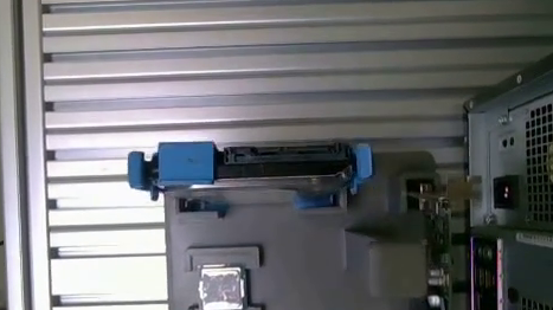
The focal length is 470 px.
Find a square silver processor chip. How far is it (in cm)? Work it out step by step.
Location: (223, 283)
Edges: (199, 289), (244, 289)
Apparent size = 244 - 199 = 45 px
Actual size ≈ 3.4 cm
Depth = focal length · actual size / apparent size = 470 · 3.4 / 45 = 35.5 cm
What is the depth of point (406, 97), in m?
0.38
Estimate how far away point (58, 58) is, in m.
0.38
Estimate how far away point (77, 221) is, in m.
0.38
